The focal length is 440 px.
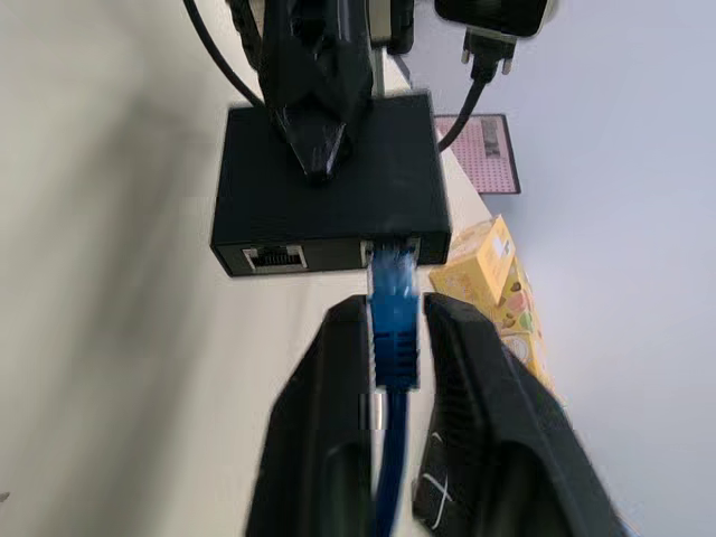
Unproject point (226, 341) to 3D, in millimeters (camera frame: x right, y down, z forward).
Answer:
(-67, 38, 233)

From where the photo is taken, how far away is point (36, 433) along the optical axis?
0.492ft

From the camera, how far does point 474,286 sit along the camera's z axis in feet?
1.589

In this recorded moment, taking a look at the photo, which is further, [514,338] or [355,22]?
[514,338]

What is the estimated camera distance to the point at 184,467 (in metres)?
0.191

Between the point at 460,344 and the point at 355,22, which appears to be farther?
the point at 355,22

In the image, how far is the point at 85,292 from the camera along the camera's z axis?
18.1 centimetres

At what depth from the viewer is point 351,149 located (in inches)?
4.62

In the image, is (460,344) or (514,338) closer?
(460,344)

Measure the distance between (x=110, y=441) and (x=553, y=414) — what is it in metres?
0.168

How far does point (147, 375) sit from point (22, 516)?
6.3cm

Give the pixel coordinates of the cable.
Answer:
(392, 314)

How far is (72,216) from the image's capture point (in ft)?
0.606

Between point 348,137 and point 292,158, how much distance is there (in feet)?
0.053

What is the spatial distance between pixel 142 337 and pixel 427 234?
0.146 metres

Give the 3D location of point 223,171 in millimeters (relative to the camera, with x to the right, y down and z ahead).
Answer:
(-35, -26, 120)

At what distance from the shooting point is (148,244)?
0.700ft

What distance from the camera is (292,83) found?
11.0 centimetres
